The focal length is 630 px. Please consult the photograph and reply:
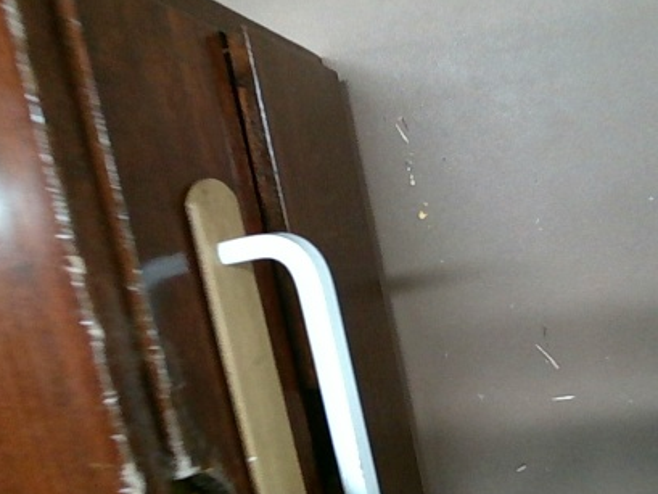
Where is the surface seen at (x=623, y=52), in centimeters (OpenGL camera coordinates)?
(14.1, 9.3, -29.1)

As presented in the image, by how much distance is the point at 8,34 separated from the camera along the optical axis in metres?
0.153

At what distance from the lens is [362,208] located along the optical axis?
33.6 cm

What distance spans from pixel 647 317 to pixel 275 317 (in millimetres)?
197

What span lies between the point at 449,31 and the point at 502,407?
20.0 centimetres

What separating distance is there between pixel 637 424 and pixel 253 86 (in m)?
0.249

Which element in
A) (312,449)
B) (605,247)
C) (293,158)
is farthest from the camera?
(605,247)

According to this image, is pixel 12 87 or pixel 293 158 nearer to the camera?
pixel 12 87

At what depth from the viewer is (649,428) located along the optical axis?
0.303 metres

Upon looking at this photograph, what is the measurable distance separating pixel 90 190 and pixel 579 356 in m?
0.253

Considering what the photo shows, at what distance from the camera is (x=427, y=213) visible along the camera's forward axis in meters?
0.334

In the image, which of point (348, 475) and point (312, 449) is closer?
point (348, 475)

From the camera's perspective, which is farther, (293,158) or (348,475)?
(293,158)

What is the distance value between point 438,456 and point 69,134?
269 mm

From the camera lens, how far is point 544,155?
0.309 meters

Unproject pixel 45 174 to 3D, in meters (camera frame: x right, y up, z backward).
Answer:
(-0.066, 0.017, -0.154)

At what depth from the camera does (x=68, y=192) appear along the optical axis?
15.5cm

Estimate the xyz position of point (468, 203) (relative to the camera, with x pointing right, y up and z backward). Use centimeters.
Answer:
(7.4, 2.3, -32.5)

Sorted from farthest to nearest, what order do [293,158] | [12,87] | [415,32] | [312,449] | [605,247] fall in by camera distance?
[415,32] → [605,247] → [293,158] → [312,449] → [12,87]

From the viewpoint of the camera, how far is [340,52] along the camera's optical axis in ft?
1.123

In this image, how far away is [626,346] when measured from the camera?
0.994 ft

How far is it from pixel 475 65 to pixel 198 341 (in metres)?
0.214

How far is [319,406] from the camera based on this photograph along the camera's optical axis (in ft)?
0.722
